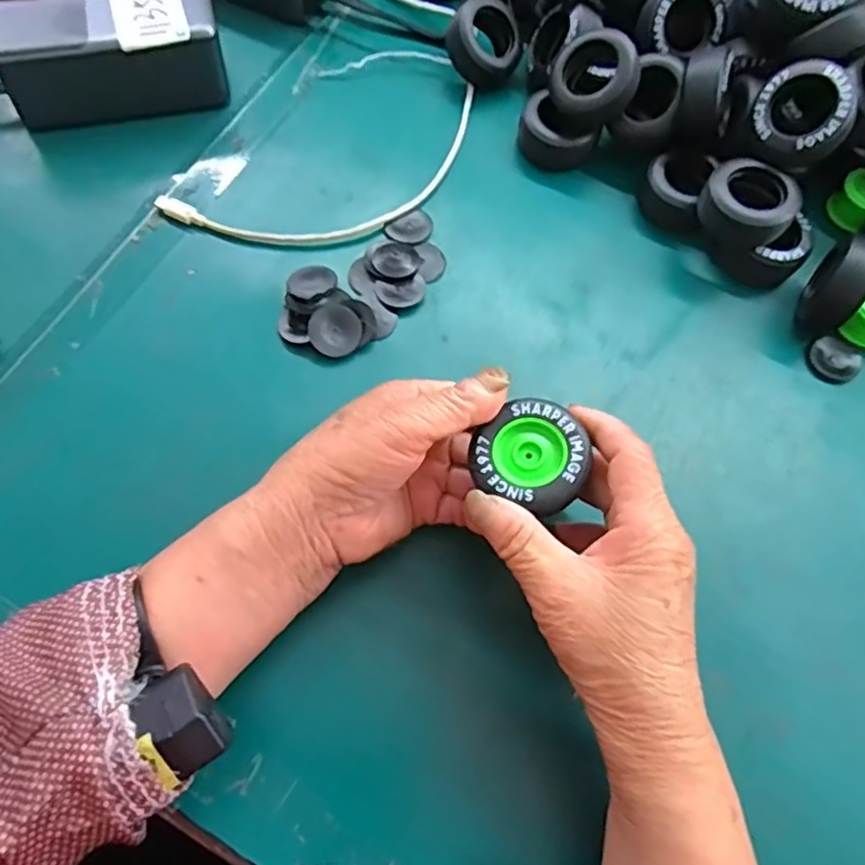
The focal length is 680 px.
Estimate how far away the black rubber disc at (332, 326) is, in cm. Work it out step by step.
Edges: (333, 299), (333, 359)
Physical size ≈ 3.3 cm
Size in the image = 359 - 299 = 60 px
Distance = focal length × physical size / size in the image = 680 × 3.3 / 60 = 37.4 cm
